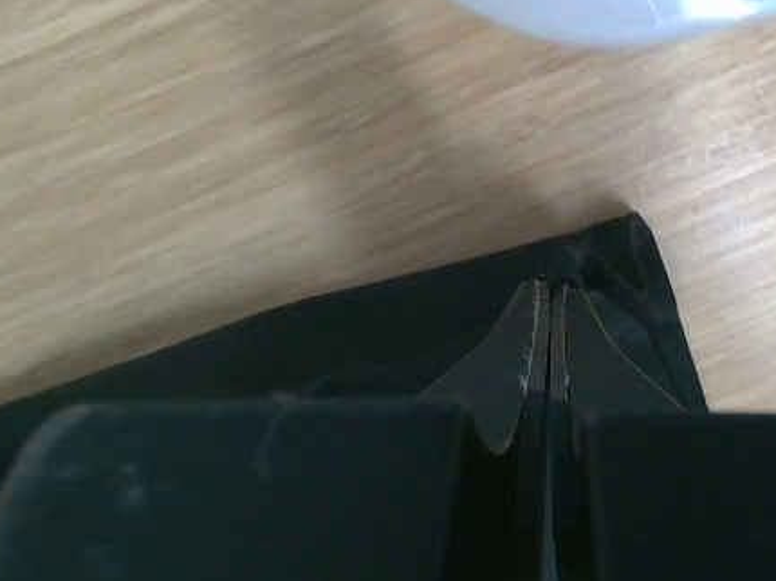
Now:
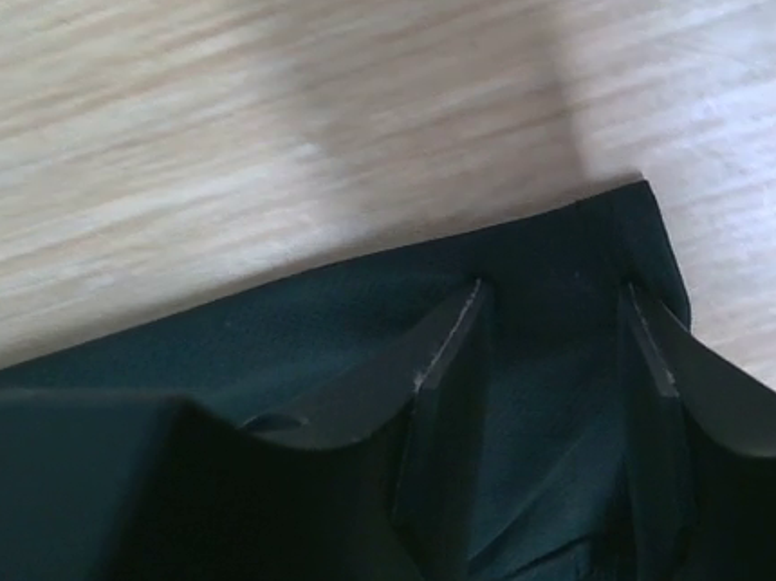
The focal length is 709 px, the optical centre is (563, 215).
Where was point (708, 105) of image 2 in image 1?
[757, 226]
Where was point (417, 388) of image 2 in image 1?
on the gripper
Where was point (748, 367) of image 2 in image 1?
out of view
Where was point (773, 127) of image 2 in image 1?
out of view
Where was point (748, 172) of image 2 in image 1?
out of view
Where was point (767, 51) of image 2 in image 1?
out of view
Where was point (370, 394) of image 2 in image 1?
on the gripper
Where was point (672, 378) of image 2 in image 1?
on the gripper
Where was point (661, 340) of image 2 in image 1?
on the gripper
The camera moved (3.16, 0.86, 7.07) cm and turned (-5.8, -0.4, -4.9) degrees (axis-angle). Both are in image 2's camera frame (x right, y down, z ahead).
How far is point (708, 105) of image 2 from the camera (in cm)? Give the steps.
Match in image 1: (757, 226)
Lens distortion: small
Without the rotation = (757, 226) rotated by (5.8, 0.4, 4.9) degrees = (764, 171)
Parallax in y = 171 − 105 = 66 px
Pixels from centre = 171 − 215 = -44 px
Depth = (focal length × move down − pixels from centre × move ahead) ÷ parallax = (709 × 0.86 − (-44) × 7.07) ÷ 66 = (609.74 − (-311.08)) ÷ 66 = 920.82 ÷ 66 = 14.0 cm
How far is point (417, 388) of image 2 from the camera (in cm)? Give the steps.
Match in image 1: it moves with the camera, so can't triangulate
Depth by eye ≈ 8.9 cm
